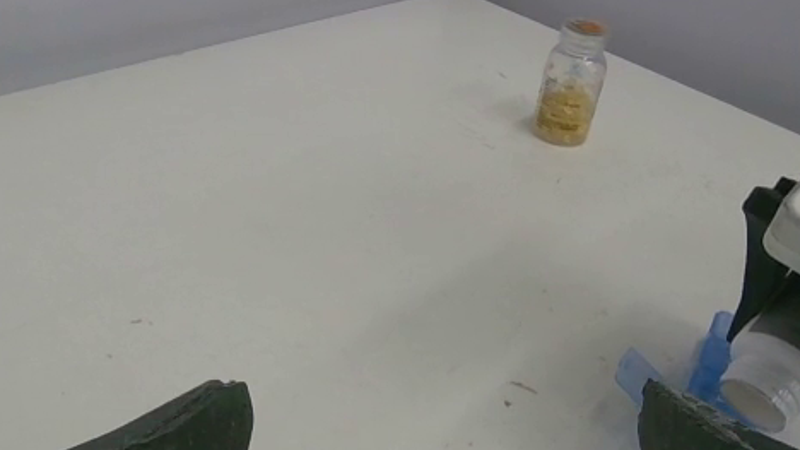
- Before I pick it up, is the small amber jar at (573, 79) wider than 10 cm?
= nope
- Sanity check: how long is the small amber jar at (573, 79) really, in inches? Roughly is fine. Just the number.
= 4
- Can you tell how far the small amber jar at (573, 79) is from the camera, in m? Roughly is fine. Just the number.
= 0.55
